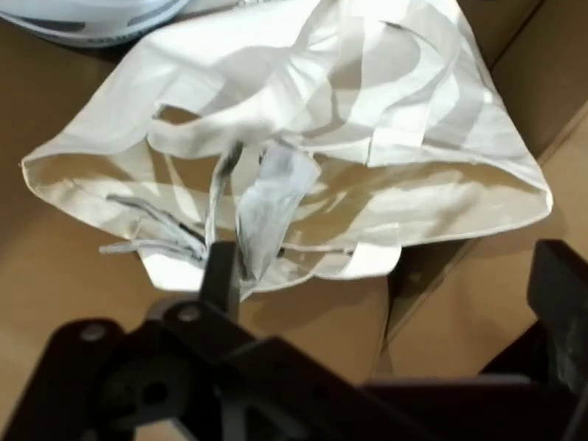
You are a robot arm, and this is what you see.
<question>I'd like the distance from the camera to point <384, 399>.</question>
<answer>about 94 mm</answer>
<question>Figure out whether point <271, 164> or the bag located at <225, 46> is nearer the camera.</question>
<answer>point <271, 164></answer>
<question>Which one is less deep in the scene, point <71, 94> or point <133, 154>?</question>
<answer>point <133, 154></answer>
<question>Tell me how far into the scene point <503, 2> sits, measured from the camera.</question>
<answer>about 587 mm</answer>
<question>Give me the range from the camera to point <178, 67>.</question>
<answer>about 424 mm</answer>
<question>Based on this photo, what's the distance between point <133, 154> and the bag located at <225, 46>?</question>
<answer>about 139 mm</answer>
